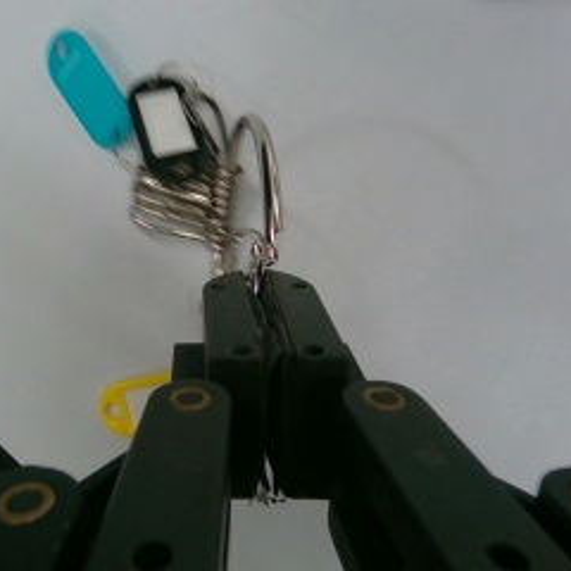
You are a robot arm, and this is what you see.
Would nudging the camera leftward bring the yellow tag at pixel 124,403 closer to the middle of the view?

yes

If the photo is trimmed a little at a time from the bottom, which of the black tag at pixel 162,117 or the yellow tag at pixel 124,403 gets cut off first?

the yellow tag

